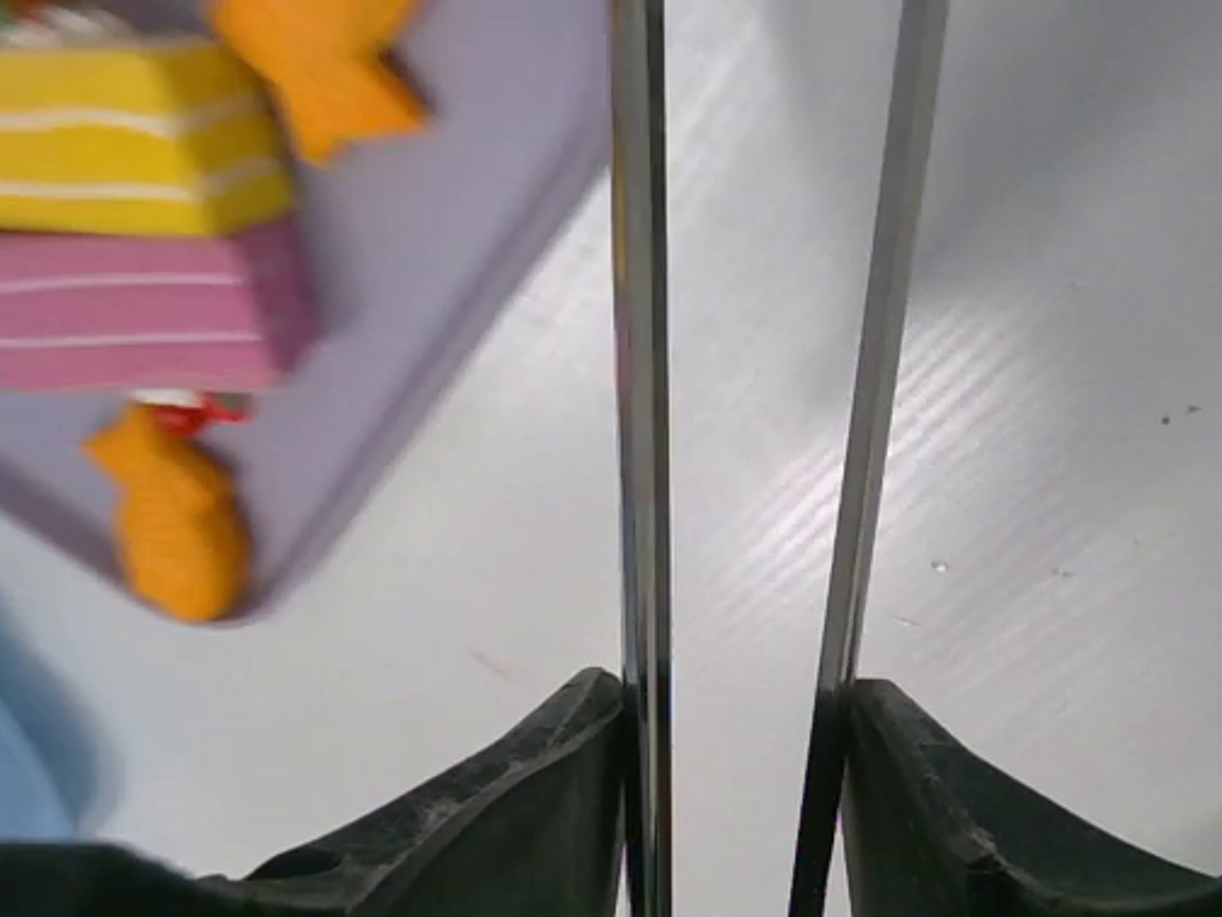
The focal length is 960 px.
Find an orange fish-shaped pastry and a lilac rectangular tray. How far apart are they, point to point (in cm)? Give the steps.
Orange fish-shaped pastry: at (183, 539), depth ≈ 24.7 cm
Lilac rectangular tray: at (425, 229), depth ≈ 20.7 cm
Gap in the image plane ≈ 10.2 cm
Depth gap = 24.7 - 20.7 = 4.0 cm
Straight-line distance = √(gap in the image plane² + depth gap²) = √(10.2² + 4.0²) = 11.0 cm
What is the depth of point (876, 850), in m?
0.108
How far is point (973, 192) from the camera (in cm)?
18.8
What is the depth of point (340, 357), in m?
0.228
